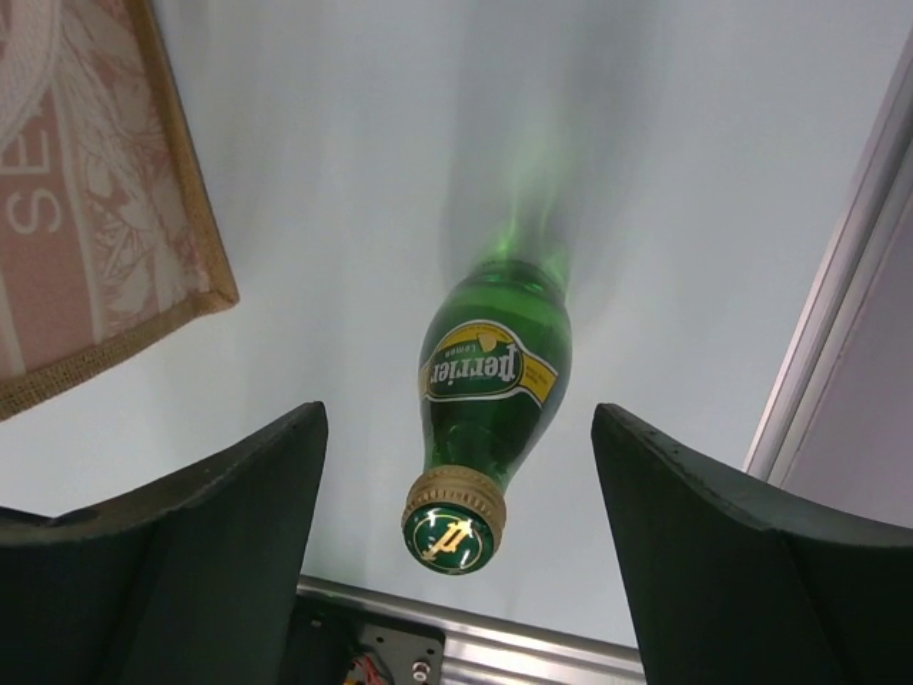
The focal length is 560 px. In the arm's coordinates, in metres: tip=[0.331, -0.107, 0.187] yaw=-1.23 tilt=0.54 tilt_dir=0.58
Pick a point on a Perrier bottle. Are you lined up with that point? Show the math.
Perrier bottle: pixel (495, 350)
Where the gripper would land: (488, 320)
Offset right in the picture ~ 0.004 m
Offset up in the picture ~ -0.006 m
Picture right, in the arm's axes = (cos(yaw), sin(yaw)) = (cos(-1.23), sin(-1.23)) = (0.334, -0.942)
Picture up, in the arm's axes = (-sin(yaw), cos(yaw)) = (0.942, 0.334)
Move = offset right * picture right + offset up * picture up = 0.004 * (0.334, -0.942) + (-0.006) * (0.942, 0.334) = (-0.004, -0.006) m
Goal = tip + move = (0.331, -0.107) + (-0.004, -0.006) = (0.327, -0.113) m
Distance to move = sqrt((-0.004)**2 + (-0.006)**2) = 0.007 m
Lined up (within 0.02 m)? 0.007 < 0.02, so yes
